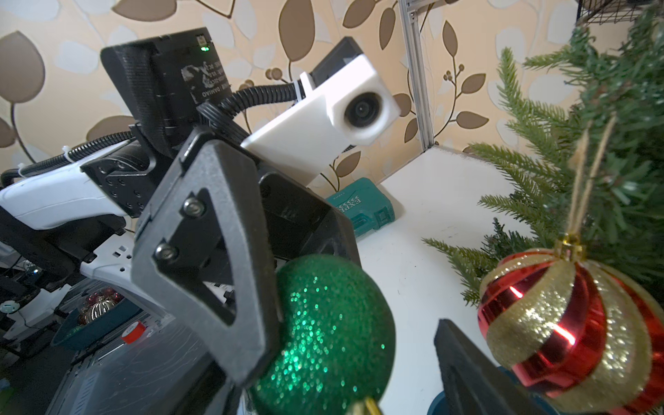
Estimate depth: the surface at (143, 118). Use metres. 0.142 m
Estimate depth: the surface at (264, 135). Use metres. 0.106 m
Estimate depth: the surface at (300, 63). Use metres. 0.625 m
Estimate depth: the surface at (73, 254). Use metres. 0.320 m
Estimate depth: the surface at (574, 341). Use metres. 0.103 m
